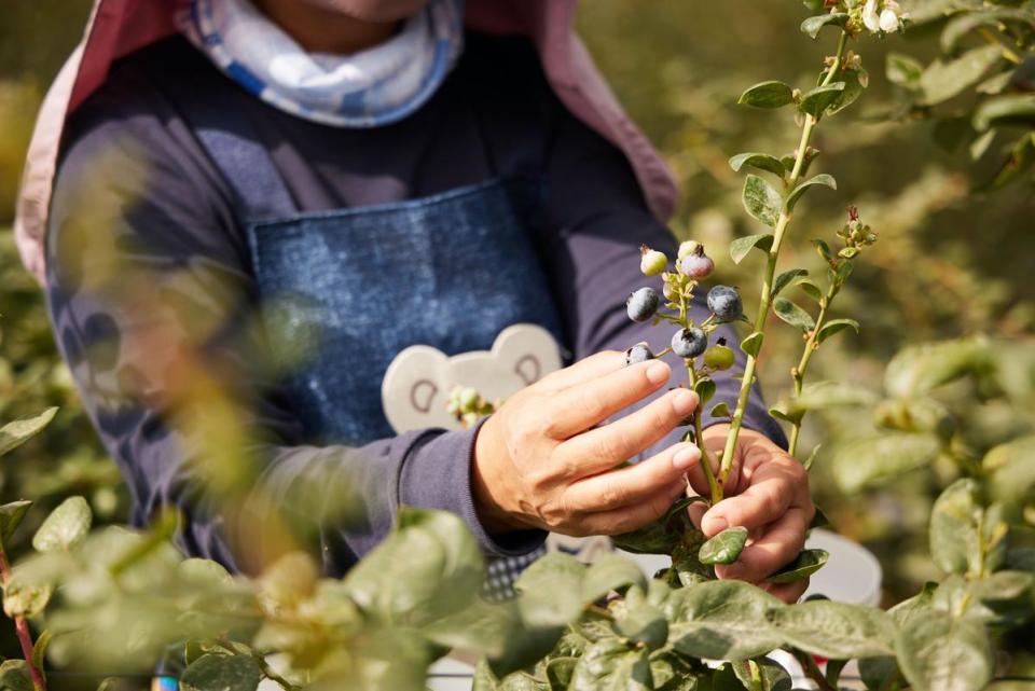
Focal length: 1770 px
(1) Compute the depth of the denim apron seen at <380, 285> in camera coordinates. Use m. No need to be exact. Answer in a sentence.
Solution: In this image, the depth of the denim apron seen at <380, 285> is roughly 1.54 meters.
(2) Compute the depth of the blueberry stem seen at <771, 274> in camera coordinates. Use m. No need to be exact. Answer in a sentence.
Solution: In this image, the depth of the blueberry stem seen at <771, 274> is roughly 0.96 meters.
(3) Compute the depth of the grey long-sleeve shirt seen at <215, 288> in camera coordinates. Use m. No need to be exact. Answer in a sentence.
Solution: In this image, the depth of the grey long-sleeve shirt seen at <215, 288> is roughly 1.44 meters.
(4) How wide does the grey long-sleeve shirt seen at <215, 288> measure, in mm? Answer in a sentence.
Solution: The width of the grey long-sleeve shirt seen at <215, 288> is 495 millimeters.
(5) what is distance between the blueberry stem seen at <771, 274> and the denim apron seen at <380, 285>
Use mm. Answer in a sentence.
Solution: The segment joining the blueberry stem seen at <771, 274> and the denim apron seen at <380, 285> has a length of 634 millimeters.
